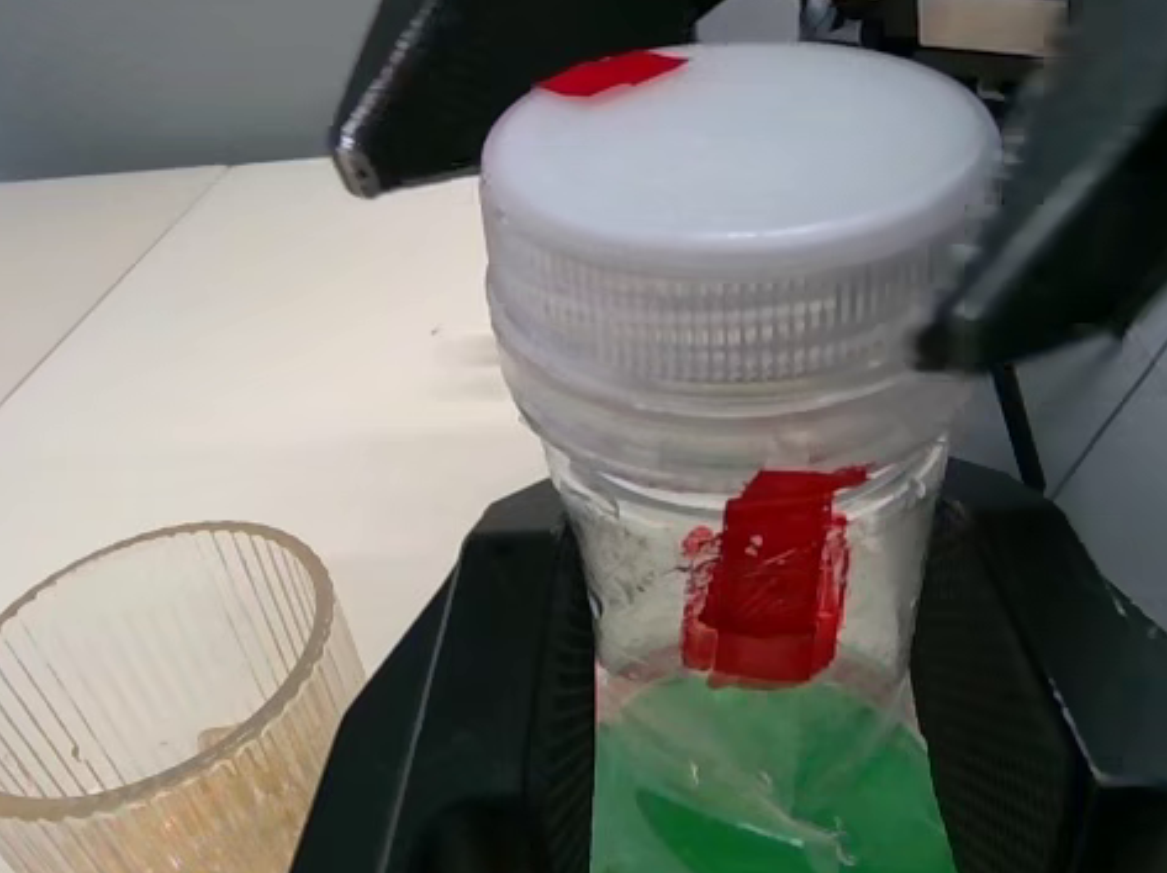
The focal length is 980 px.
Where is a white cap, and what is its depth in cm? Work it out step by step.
Position in the image: (716, 215)
Opposite edges: (486, 229), (976, 211)
Size in pixels = √((976 - 486)² + (229 - 211)²) = 490 px
Physical size ≈ 3.2 cm
Depth = focal length · physical size / size in pixels = 980 · 3.2 / 490 = 6.4 cm
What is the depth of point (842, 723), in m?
0.084
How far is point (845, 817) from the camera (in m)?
0.096
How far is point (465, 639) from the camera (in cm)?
6.7
